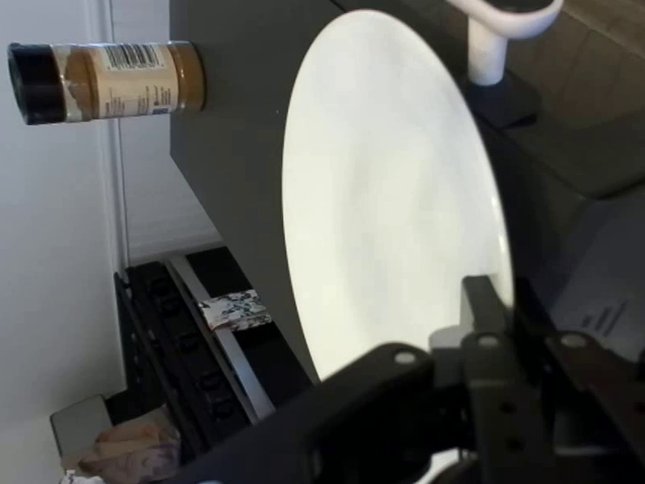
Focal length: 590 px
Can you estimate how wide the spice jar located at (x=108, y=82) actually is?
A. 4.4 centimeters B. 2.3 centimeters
A
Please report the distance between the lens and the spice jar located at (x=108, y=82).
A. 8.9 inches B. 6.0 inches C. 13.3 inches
C
